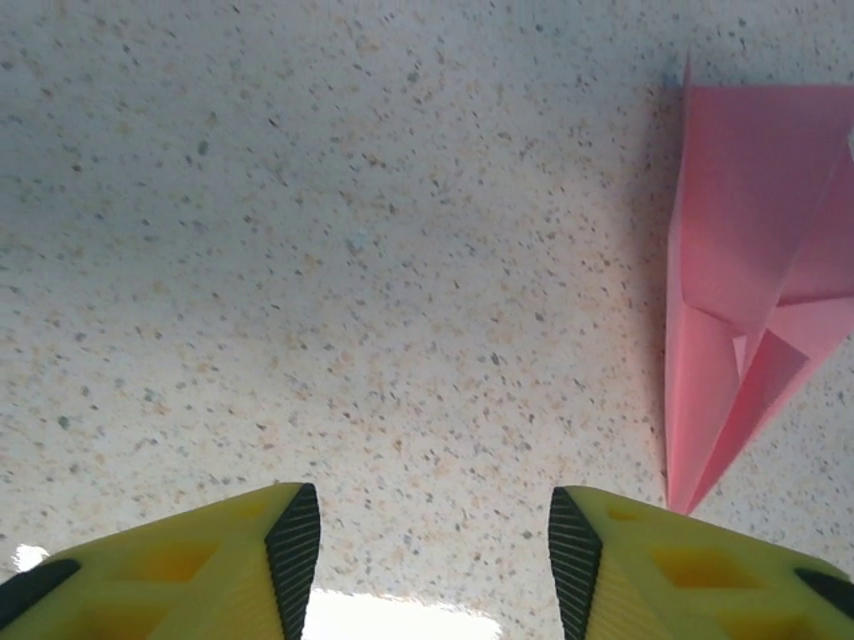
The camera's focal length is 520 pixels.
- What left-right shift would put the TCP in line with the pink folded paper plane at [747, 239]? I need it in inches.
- Just about 5.2in to the right.
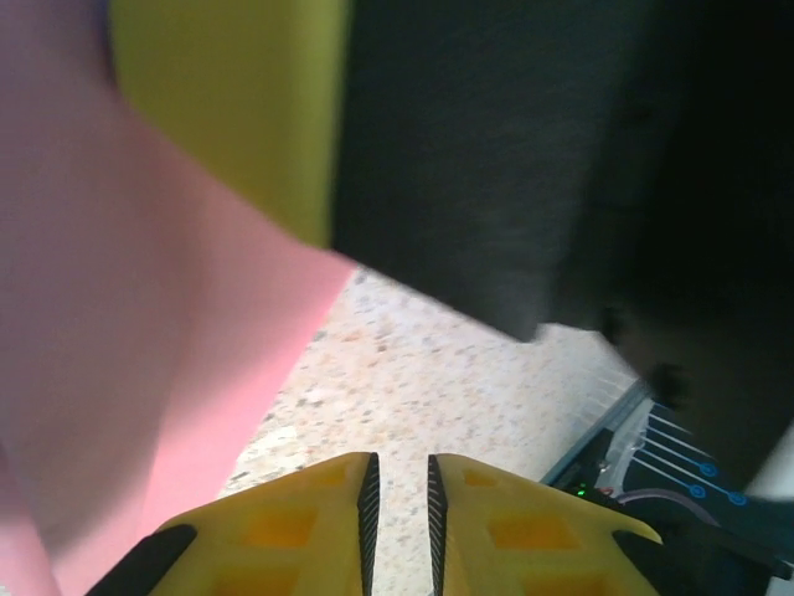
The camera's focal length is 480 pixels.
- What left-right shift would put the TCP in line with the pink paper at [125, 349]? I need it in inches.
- Just about 2.0in to the left.
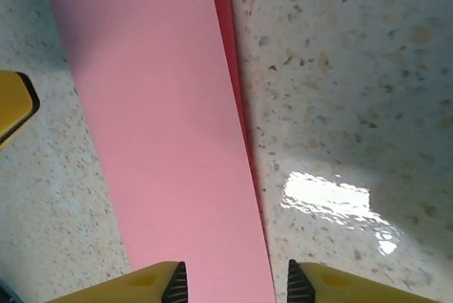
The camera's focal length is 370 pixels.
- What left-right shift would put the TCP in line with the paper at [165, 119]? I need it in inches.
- Just about 1.1in to the left.
